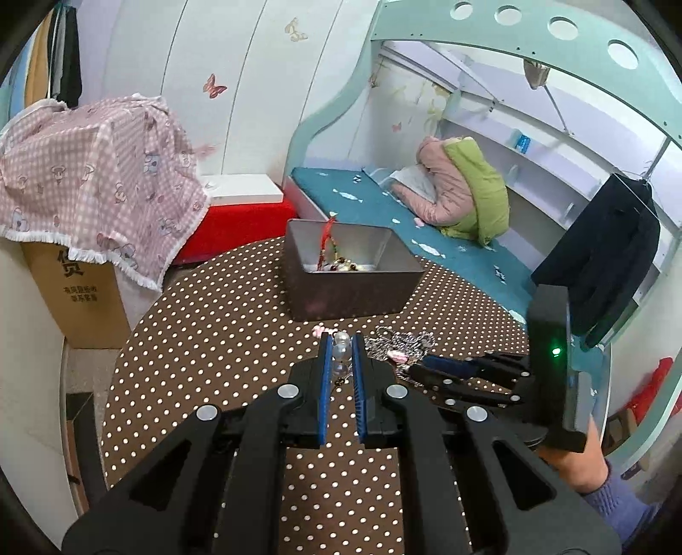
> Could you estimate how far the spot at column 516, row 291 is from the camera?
about 42.8 inches
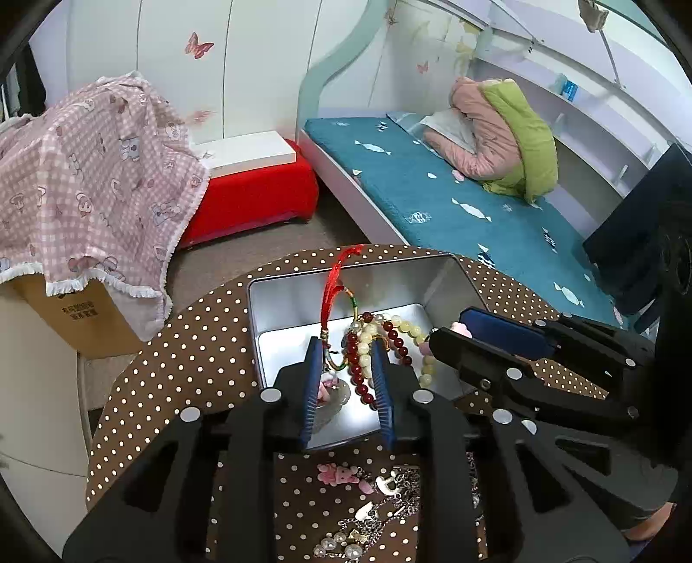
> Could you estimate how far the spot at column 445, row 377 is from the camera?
about 7.3 inches
